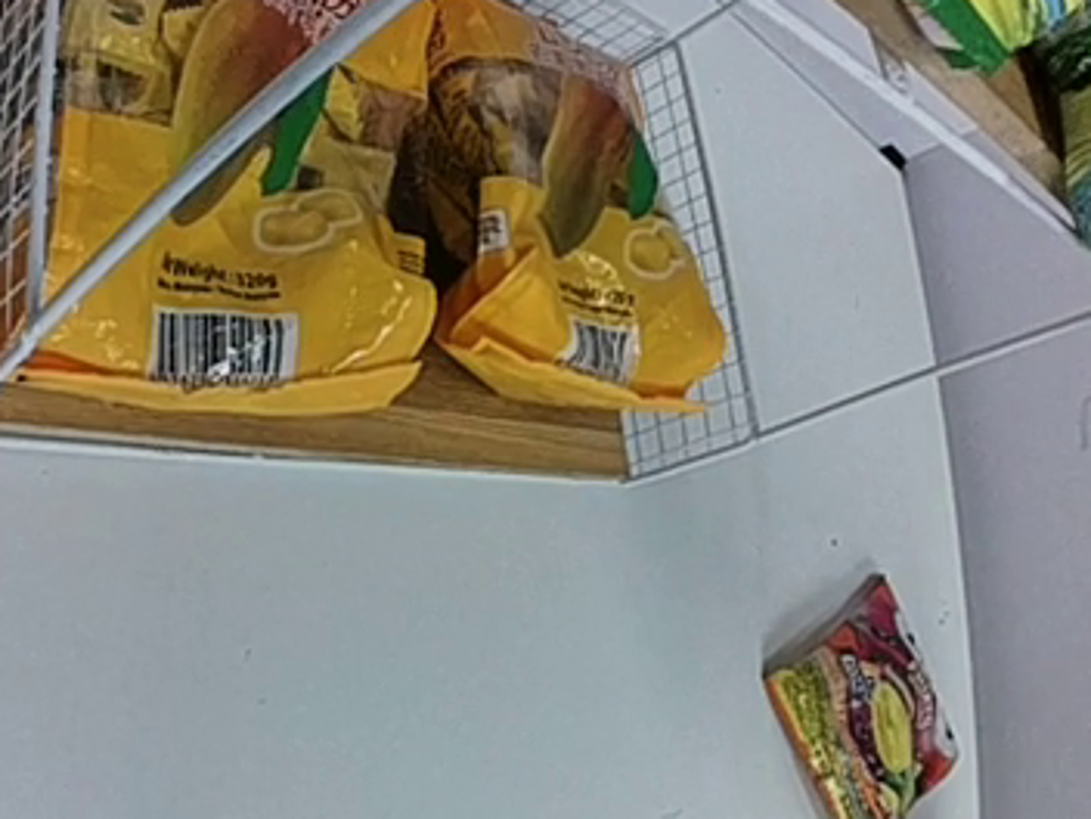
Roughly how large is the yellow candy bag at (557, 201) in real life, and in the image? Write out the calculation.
True size ≈ 14.9 cm
Edges: (526, 17), (593, 405)
Apparent size = √((593 − 526)² + (405 − 17)²) = 394 px
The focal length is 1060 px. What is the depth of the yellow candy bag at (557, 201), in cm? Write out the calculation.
Distance from the camera = focal length × true size / apparent size = 1060 × 14.9 / 394 = 40.1 cm
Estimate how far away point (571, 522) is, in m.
0.45
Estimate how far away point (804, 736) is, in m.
0.52
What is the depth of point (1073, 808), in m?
0.68
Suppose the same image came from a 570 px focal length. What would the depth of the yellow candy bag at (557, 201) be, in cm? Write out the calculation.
Distance from the camera = focal length × true size / apparent size = 570 × 14.9 / 394 = 21.6 cm
